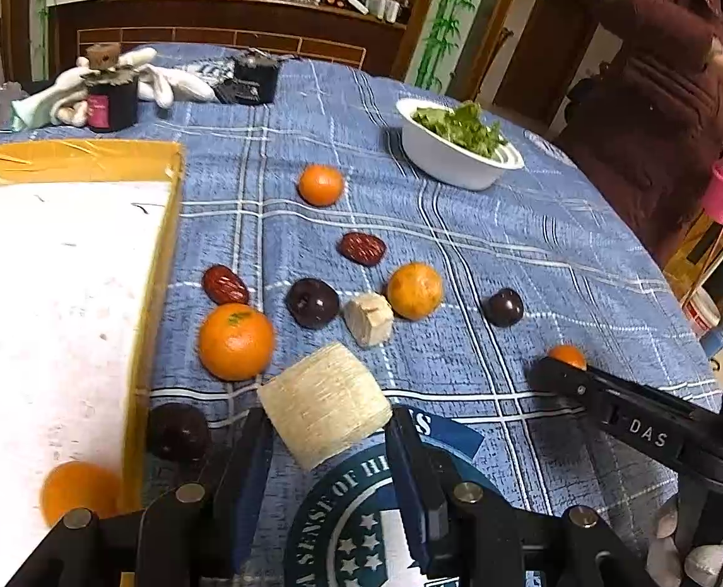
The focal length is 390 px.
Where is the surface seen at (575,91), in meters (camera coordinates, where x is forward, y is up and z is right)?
(2.707, 1.792, 1.915)

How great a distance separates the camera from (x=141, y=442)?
12.5 centimetres

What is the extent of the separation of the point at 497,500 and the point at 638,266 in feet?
1.71

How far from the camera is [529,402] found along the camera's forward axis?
222 mm

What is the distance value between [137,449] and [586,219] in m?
0.56

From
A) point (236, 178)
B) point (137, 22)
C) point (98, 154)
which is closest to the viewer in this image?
point (98, 154)

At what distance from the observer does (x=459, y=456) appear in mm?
182

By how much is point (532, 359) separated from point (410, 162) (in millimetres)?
254

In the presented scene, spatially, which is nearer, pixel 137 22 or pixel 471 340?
pixel 471 340

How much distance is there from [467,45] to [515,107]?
3672 millimetres

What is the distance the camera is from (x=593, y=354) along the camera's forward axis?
0.27 meters

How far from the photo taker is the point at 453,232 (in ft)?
1.09

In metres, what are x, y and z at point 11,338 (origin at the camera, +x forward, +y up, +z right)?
(0.142, -0.021, -0.185)

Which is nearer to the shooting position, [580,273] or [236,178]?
[236,178]

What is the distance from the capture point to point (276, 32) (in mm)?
963

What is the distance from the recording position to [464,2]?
1046 millimetres

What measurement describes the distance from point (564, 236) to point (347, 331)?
0.32 m

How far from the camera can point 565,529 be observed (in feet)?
0.20

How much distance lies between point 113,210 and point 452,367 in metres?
0.25

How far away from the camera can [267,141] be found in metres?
0.35

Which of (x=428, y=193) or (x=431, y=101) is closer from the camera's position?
(x=428, y=193)

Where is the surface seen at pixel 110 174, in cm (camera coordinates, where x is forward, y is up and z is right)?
(23.7, 9.4, -18.6)

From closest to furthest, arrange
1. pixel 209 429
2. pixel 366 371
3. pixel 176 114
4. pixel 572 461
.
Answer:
pixel 366 371, pixel 209 429, pixel 572 461, pixel 176 114
